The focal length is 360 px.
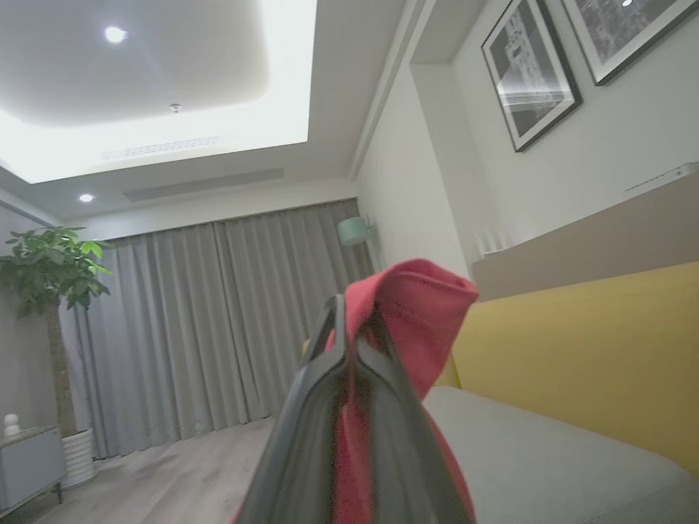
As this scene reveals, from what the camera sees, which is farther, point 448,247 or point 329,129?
point 329,129

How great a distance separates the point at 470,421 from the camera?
39.41 inches

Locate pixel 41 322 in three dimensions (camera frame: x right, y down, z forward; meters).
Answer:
(-2.509, 0.487, 2.781)

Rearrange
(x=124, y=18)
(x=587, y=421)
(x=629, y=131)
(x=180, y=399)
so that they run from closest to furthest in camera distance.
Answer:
(x=587, y=421) → (x=629, y=131) → (x=124, y=18) → (x=180, y=399)

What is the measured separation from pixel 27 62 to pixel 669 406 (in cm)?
310.8

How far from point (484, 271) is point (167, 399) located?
3056 mm

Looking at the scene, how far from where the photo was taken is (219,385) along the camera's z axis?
3.345 m

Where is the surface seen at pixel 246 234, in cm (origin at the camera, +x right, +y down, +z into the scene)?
(-107.6, -28.4, 372.7)

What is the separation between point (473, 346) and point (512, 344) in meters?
0.261

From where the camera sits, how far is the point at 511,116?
1748mm

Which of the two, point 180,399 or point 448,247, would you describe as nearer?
point 448,247

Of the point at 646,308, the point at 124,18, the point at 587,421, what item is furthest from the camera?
the point at 124,18

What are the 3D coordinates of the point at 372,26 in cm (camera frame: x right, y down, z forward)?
(13.8, -142.0, 217.4)

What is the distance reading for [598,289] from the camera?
0.884 metres

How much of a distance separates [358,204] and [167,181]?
191.9cm

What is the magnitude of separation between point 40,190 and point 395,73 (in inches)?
122.09

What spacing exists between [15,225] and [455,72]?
348.5cm

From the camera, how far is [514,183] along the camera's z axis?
1862 millimetres

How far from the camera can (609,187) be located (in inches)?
52.86

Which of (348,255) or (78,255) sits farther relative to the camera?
(348,255)

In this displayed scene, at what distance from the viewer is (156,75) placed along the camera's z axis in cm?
227.0

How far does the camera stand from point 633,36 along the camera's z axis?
1.135 m

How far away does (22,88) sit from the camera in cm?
209.9
